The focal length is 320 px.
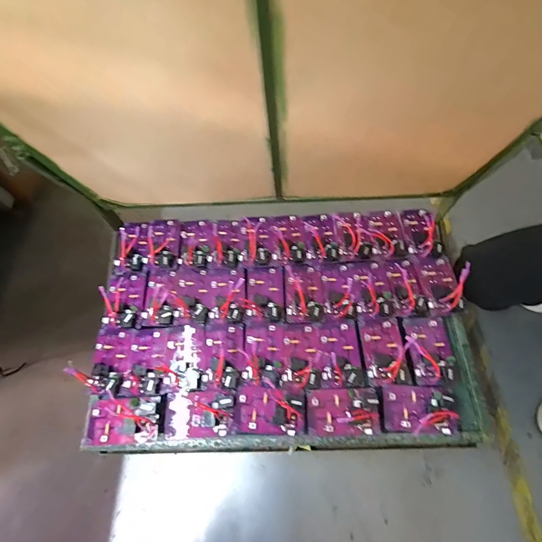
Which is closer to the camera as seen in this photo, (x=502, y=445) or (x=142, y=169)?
(x=142, y=169)

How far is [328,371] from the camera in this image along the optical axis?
0.654 meters

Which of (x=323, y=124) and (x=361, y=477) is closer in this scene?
(x=323, y=124)

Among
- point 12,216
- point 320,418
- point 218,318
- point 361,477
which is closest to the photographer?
point 320,418

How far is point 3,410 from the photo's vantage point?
0.839 metres

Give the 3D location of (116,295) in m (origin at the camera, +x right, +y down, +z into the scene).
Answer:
(-0.340, 0.054, 0.695)

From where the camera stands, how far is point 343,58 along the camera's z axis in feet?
1.304

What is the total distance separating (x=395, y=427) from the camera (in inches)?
24.04

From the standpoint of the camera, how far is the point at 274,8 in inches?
12.41

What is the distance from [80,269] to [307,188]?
935 mm

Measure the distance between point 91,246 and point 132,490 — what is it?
824 millimetres

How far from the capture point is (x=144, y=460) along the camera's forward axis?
826 mm

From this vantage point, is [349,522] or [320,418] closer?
[320,418]

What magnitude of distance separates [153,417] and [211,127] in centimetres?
55.8

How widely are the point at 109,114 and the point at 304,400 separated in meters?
0.627

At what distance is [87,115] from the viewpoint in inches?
20.60

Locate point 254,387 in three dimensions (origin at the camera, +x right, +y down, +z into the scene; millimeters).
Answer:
(-33, 237, 644)

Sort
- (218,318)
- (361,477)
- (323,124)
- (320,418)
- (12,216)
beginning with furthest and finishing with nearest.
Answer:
(12,216), (361,477), (218,318), (320,418), (323,124)

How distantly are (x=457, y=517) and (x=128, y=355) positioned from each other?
2.805 feet

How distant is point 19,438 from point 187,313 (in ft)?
1.948

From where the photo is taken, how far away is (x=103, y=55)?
16.63 inches

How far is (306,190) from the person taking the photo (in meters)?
0.702

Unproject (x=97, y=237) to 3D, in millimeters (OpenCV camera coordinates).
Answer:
(-658, -125, 1199)
